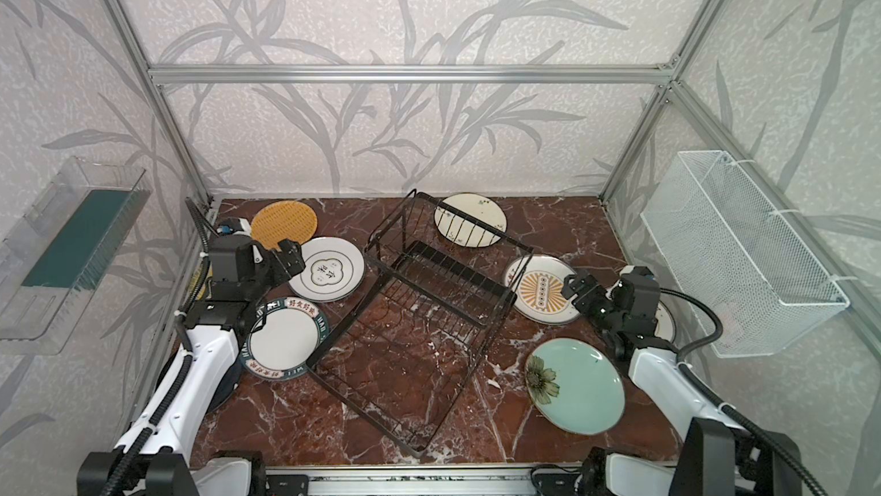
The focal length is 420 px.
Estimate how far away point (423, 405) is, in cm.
85.6
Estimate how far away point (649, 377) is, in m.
0.584
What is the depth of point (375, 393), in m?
0.874
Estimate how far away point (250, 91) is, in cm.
102.5
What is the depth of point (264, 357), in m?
0.922
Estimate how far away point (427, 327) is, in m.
0.984
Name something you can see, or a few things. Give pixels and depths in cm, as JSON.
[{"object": "white wire mesh basket", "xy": [754, 283], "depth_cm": 63.9}]
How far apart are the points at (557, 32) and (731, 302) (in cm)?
64.9
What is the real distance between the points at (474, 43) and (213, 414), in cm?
96.7
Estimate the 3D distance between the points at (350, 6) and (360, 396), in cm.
80.8
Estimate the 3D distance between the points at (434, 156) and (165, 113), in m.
0.697
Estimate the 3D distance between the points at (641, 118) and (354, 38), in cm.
75.3
